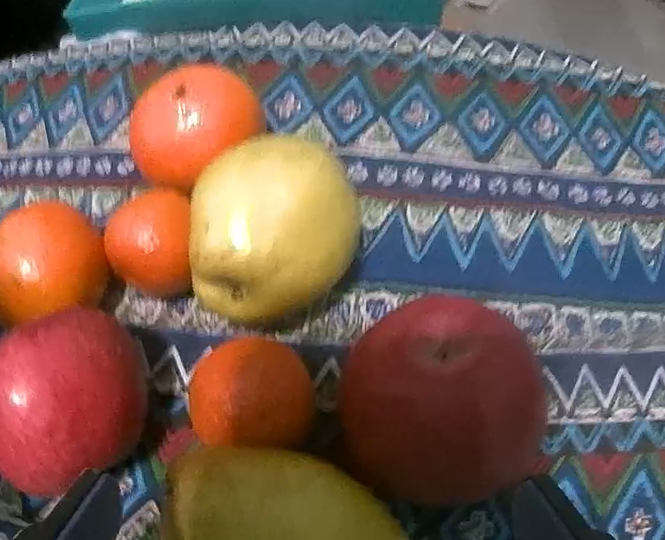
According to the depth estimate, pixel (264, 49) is 275 millimeters from the camera.
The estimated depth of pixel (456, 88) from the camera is 264 millimeters.
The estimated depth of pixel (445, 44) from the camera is 272 millimeters.
